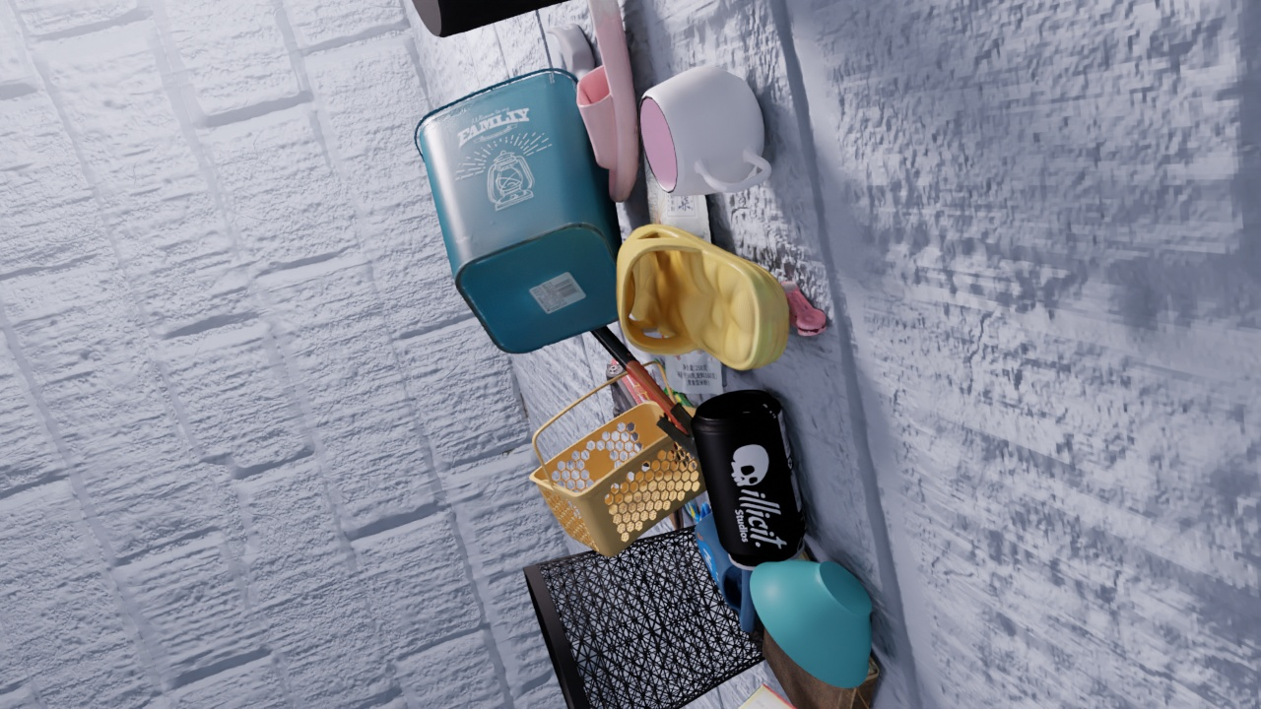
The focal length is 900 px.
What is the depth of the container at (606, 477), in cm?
102.6
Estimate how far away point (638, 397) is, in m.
1.179
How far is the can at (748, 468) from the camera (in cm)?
80.4
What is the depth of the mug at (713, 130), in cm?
64.3
